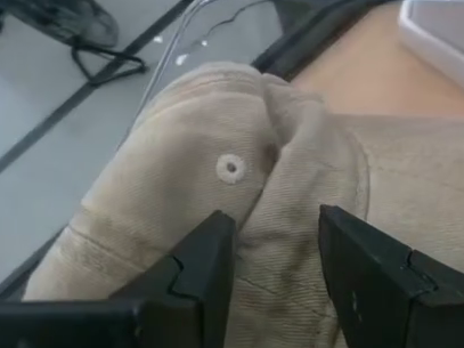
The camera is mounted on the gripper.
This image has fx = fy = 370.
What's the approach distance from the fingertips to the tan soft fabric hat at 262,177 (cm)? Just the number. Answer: 1.6
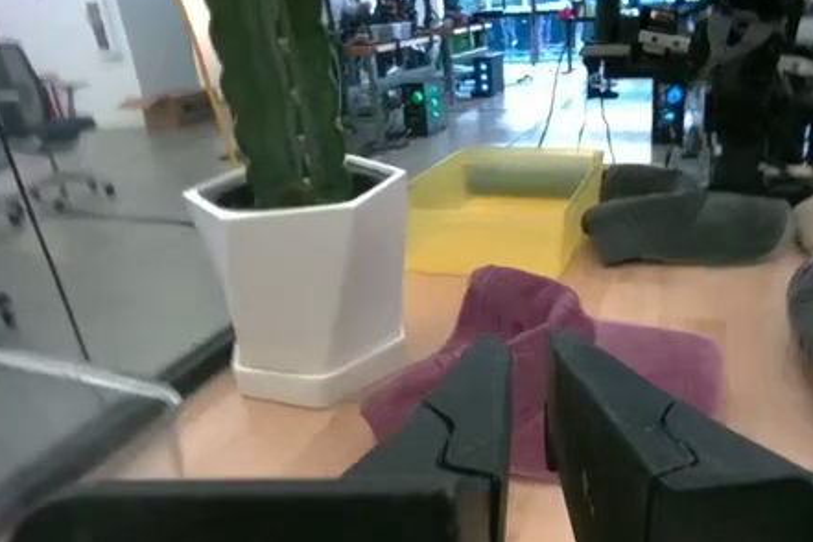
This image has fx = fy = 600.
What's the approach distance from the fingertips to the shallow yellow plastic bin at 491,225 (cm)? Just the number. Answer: 41.6
